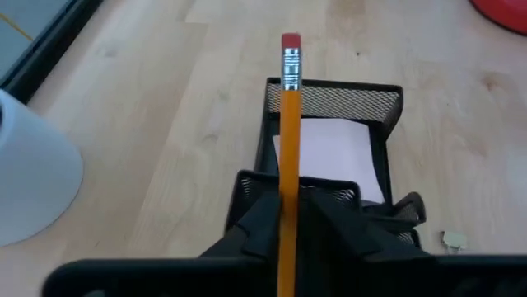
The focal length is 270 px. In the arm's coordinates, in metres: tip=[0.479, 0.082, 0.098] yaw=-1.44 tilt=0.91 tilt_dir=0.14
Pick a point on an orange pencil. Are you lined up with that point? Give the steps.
Orange pencil: at (290, 131)
Where the gripper would land, going straight down: (290, 197)
Offset right in the image ≈ 0.000 m
Offset up in the image ≈ 0.015 m
Image right, in the arm's axes = (cos(yaw), sin(yaw)) = (cos(-1.44), sin(-1.44)) = (0.130, -0.991)
Image up, in the arm's axes = (-sin(yaw), cos(yaw)) = (0.991, 0.130)
Move = offset right × image right + offset up × image up = 0.000 × (0.130, -0.991) + 0.015 × (0.991, 0.130) = (0.015, 0.002) m
Goal = tip + move = (0.479, 0.082) + (0.015, 0.002) = (0.494, 0.084) m
Length of the move = √(0.015² + 0.002²) = 0.015 m
Lined up (within 0.02 m)? 0.015 < 0.02, so yes
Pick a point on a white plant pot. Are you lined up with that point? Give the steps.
White plant pot: at (33, 172)
Where the gripper would land, going straight down: (290, 197)
Offset right in the image ≈ -0.171 m
Offset up in the image ≈ 0.043 m
Image right, in the arm's axes = (cos(yaw), sin(yaw)) = (cos(-1.44), sin(-1.44)) = (0.130, -0.991)
Image up, in the arm's axes = (-sin(yaw), cos(yaw)) = (0.991, 0.130)
Move = offset right × image right + offset up × image up = -0.171 × (0.130, -0.991) + 0.043 × (0.991, 0.130) = (0.020, 0.175) m
Goal = tip + move = (0.479, 0.082) + (0.020, 0.175) = (0.499, 0.257) m
Length of the move = √(0.020² + 0.175²) = 0.176 m
Lined up (within 0.02 m)? 0.176 ≥ 0.02, so no
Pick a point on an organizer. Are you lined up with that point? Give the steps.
Organizer: at (334, 94)
Where the gripper would land, going straight down: (290, 197)
Offset right in the image ≈ 0.042 m
Offset up in the image ≈ 0.102 m
Image right, in the arm's axes = (cos(yaw), sin(yaw)) = (cos(-1.44), sin(-1.44)) = (0.130, -0.991)
Image up, in the arm's axes = (-sin(yaw), cos(yaw)) = (0.991, 0.130)
Move = offset right × image right + offset up × image up = 0.042 × (0.130, -0.991) + 0.102 × (0.991, 0.130) = (0.107, -0.028) m
Goal = tip + move = (0.479, 0.082) + (0.107, -0.028) = (0.586, 0.054) m
Length of the move = √(0.107² + (-0.028)²) = 0.111 m
Lined up (within 0.02 m)? 0.111 ≥ 0.02, so no
